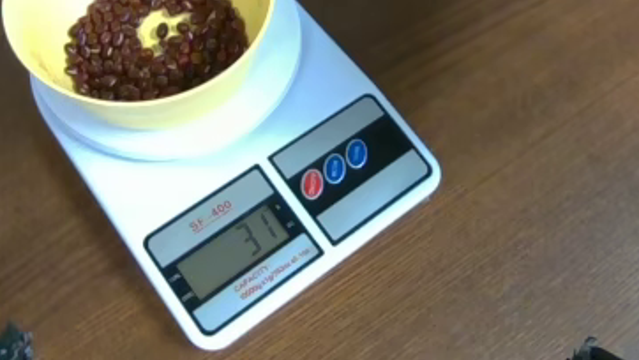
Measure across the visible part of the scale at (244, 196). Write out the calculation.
Real size ≈ 15.1 cm
Opposite edges: (113, 223), (353, 64)
Size in pixels = sqrt((353 - 113)^2 + (223 - 64)^2) = 288 px
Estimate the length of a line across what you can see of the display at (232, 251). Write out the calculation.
Real size ≈ 5.2 cm
Opposite edges: (187, 283), (277, 221)
Size in pixels = sqrt((277 - 187)^2 + (283 - 221)^2) = 109 px
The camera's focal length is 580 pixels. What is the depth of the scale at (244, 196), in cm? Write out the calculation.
Depth = focal length * real size / size in pixels = 580 * 15.1 / 288 = 30.4 cm
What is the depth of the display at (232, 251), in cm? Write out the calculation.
Depth = focal length * real size / size in pixels = 580 * 5.2 / 109 = 27.7 cm
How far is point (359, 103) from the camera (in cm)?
30.9
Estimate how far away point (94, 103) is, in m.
0.231
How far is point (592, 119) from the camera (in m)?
0.339
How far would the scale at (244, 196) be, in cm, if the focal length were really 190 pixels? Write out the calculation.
Depth = focal length * real size / size in pixels = 190 * 15.1 / 288 = 10.0 cm
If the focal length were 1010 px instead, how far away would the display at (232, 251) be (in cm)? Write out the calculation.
Depth = focal length * real size / size in pixels = 1010 * 5.2 / 109 = 48.2 cm
